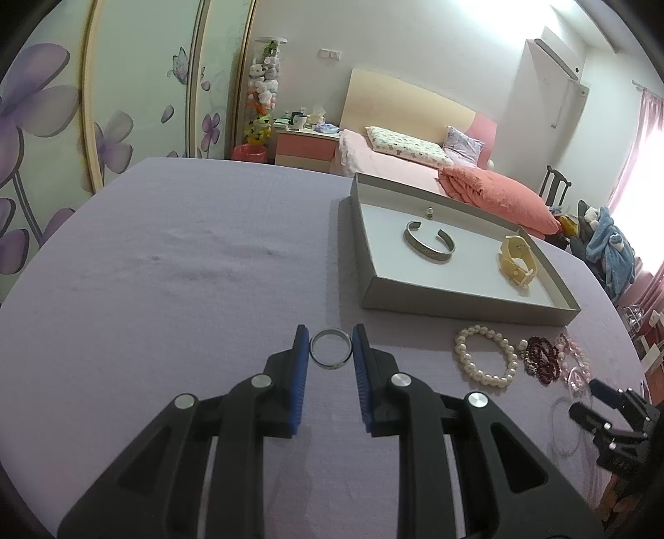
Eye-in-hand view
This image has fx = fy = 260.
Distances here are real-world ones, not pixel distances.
The estimated distance from pixel [246, 150] to pixel [271, 98] is forty-six centimetres.
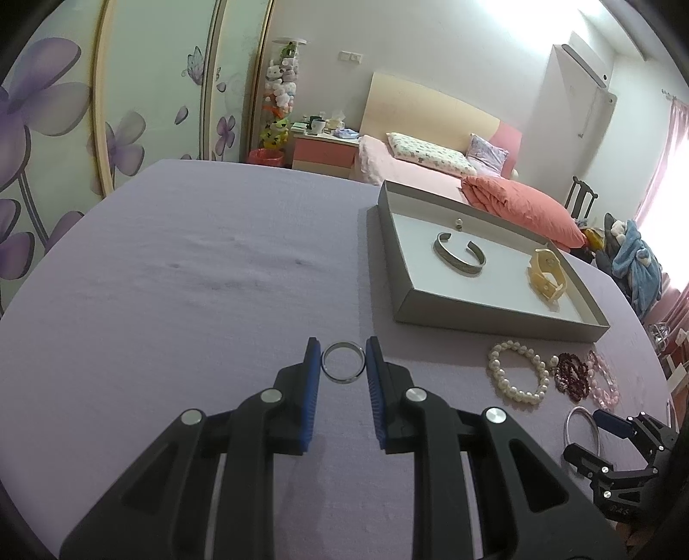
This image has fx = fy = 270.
The estimated distance from pixel [434, 439] to pixel [345, 199] is thirty-two centimetres.
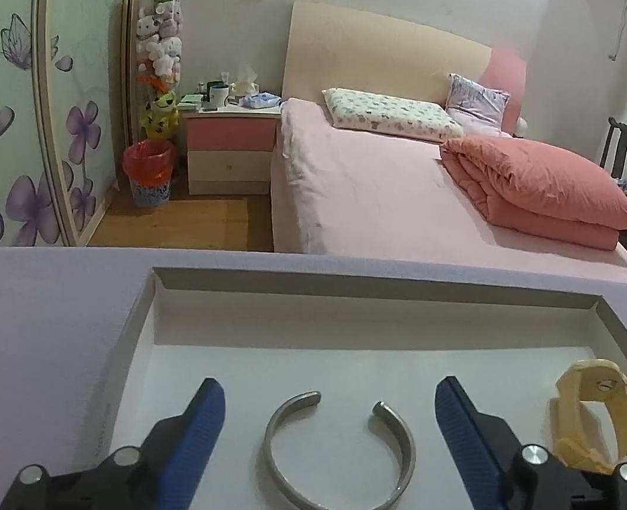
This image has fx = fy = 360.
The estimated distance from pixel [177, 311] to pixel [160, 399] is five centimetres.
